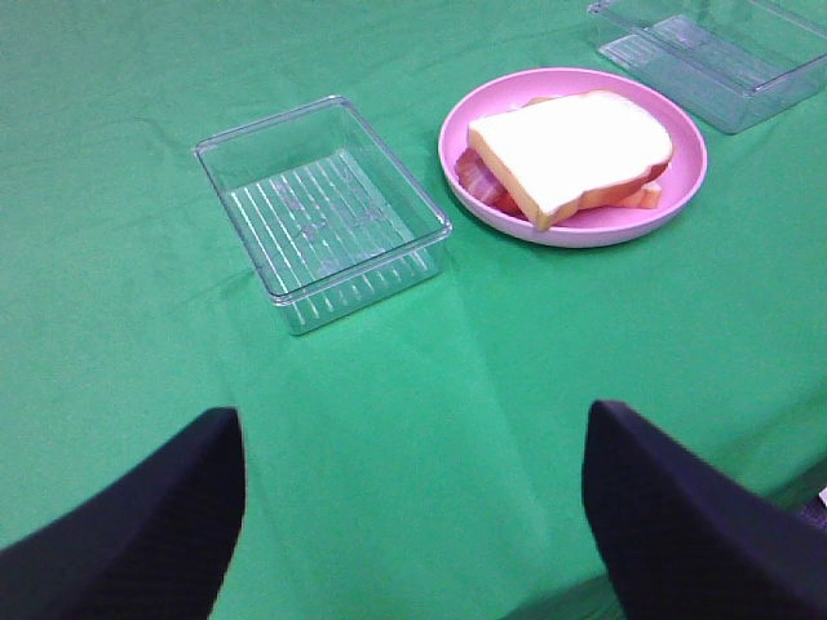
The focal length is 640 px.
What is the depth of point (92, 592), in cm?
6.6
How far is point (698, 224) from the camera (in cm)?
49.4
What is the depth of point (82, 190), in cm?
55.2
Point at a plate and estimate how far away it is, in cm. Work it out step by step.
Location: (607, 225)
Edge pixels: (439, 157), (706, 157)
Size in the image = 706 - 439 = 267 px
True size ≈ 20.7 cm
Distance = focal length * true size / size in the image = 640 * 20.7 / 267 = 49.6 cm
